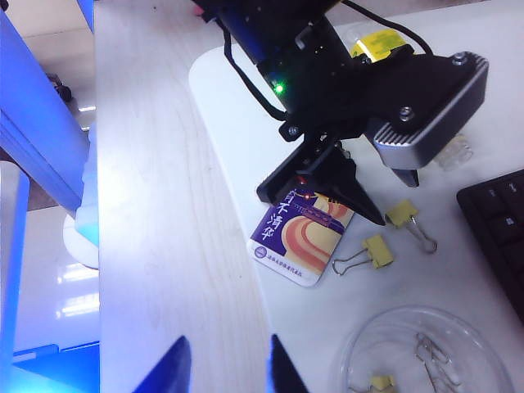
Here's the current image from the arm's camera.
Suppose the gripper grabbed at its current spot and missed the yellow clip at pixel x=381, y=257; from the camera's view, was the yellow clip at pixel x=381, y=257 to the right or left of the miss?
Answer:
right
If you stood where the camera is, facing the same way, which way, right or left, would you turn your head to look straight at the keyboard at pixel x=492, y=204?
Answer:
right
